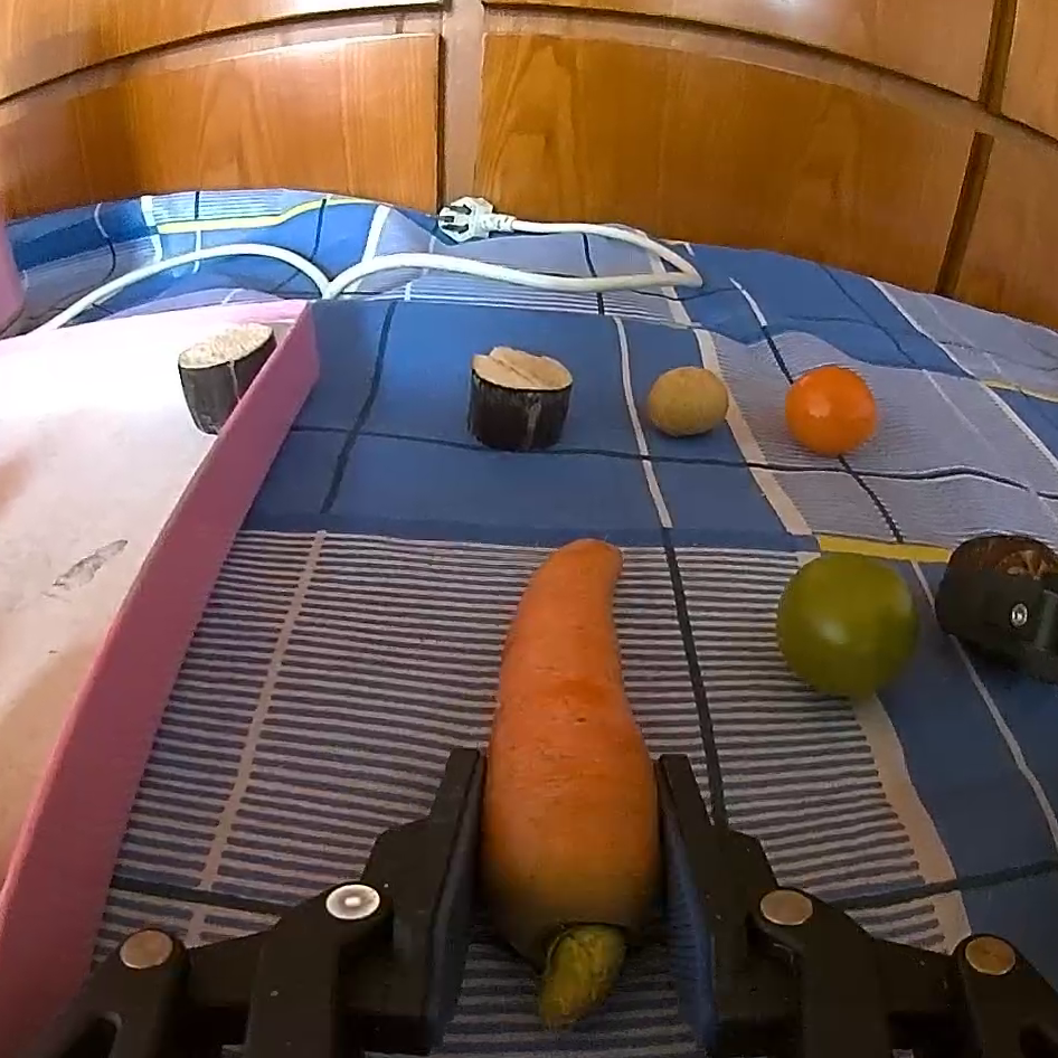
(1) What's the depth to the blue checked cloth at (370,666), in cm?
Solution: 14 cm
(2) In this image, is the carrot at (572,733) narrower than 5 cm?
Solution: Yes
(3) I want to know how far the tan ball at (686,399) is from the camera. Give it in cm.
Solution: 23 cm
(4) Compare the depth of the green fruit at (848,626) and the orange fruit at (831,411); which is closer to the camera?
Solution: The green fruit
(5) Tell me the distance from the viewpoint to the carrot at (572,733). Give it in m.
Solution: 0.11 m
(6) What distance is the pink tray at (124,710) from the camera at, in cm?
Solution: 10 cm
